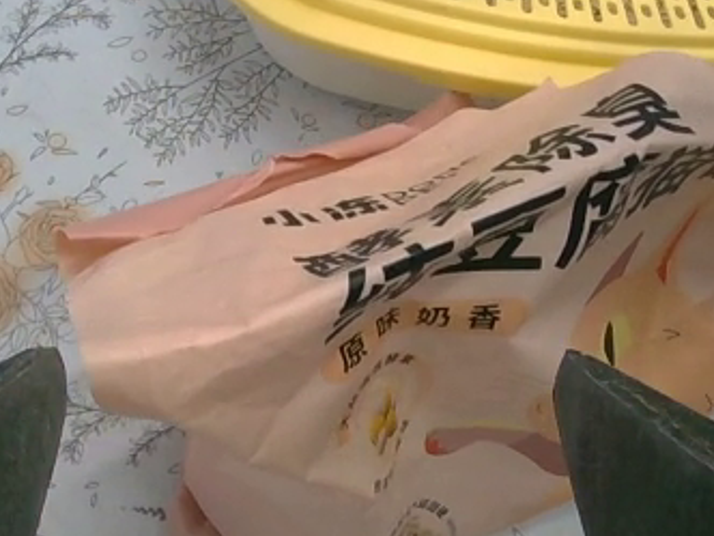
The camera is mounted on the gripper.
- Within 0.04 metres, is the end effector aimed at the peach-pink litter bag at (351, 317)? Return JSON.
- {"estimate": true}
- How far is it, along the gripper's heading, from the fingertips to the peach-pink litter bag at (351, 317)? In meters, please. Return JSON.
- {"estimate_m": 0.026}
